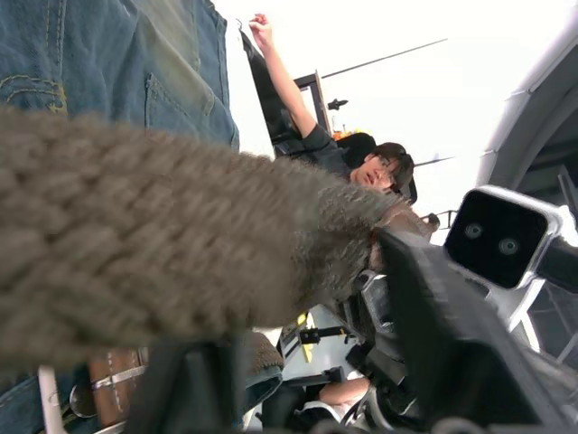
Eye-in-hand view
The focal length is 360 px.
(1) Who is nearer to the camera, the woven strap at <135, 235> or the person at <376, 172>? Answer in a sentence.
Solution: When the woven strap at <135, 235> and the person at <376, 172> are compared by distance to the camera, the closer is the woven strap.
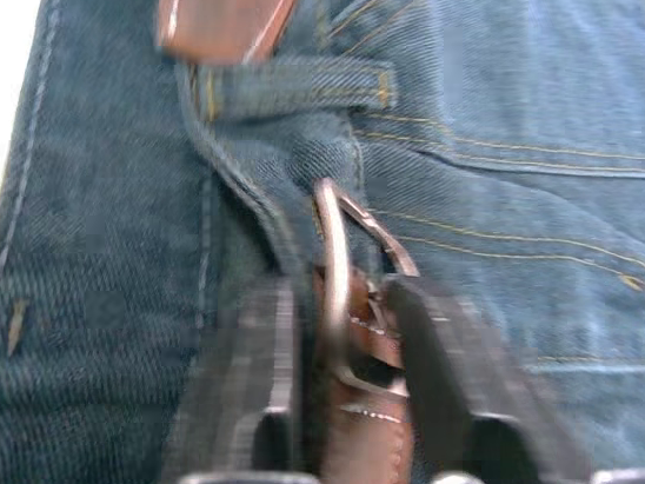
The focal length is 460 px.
(2) Who is nearer to the camera, pixel <44, 243> or pixel <425, 193>? Answer in a sentence.
Solution: When pixel <44, 243> and pixel <425, 193> are compared by distance to the camera, the closer is pixel <44, 243>.
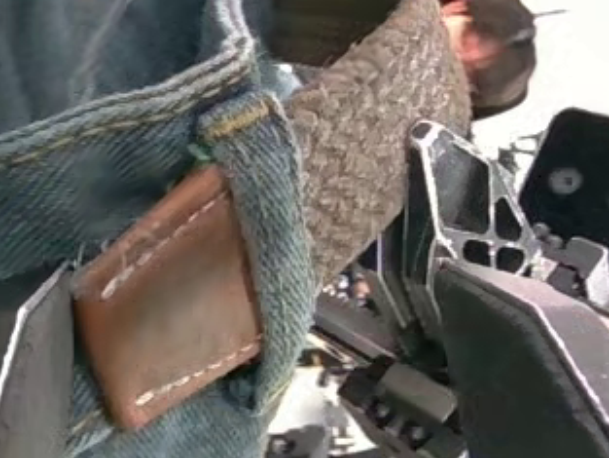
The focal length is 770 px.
(3) Who is nearer to the camera, the belt at <166, 322> or pixel <580, 141>? Answer in a sentence.
Solution: When the belt at <166, 322> and pixel <580, 141> are compared by distance to the camera, the closer is the belt at <166, 322>.
